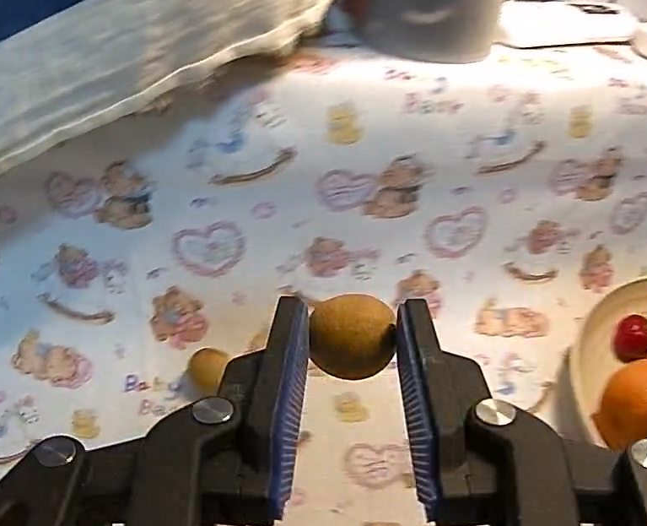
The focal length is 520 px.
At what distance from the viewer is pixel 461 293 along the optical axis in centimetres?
29.6

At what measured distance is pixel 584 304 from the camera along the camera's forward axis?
30.5 centimetres

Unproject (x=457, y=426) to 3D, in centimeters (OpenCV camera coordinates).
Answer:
(2.1, 2.7, 8.0)

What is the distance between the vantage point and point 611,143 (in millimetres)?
259

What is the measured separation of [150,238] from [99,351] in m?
0.072

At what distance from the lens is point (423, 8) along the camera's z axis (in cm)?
21.7

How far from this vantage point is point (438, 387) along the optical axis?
0.296ft

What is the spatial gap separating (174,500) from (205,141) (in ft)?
0.573

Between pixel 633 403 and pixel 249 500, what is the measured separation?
0.621 ft

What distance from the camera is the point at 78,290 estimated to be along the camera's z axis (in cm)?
24.9

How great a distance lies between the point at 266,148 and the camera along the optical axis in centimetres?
22.1

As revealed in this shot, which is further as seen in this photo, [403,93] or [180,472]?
[403,93]

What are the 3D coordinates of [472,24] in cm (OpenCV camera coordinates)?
(7.3, -11.4, 22.4)

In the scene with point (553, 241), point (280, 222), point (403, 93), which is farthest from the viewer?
point (553, 241)

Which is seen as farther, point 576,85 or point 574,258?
point 574,258

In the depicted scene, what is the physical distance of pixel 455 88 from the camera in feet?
0.737

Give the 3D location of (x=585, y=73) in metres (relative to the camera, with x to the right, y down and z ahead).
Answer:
(0.142, -0.098, 0.239)

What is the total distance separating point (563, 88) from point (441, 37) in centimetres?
7.1

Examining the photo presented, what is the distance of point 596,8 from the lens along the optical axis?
0.285 m

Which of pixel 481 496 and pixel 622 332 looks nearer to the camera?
pixel 481 496

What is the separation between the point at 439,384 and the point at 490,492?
2.4 centimetres

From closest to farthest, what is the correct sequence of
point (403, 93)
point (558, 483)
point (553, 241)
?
point (558, 483) < point (403, 93) < point (553, 241)

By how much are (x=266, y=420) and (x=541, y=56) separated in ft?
0.822
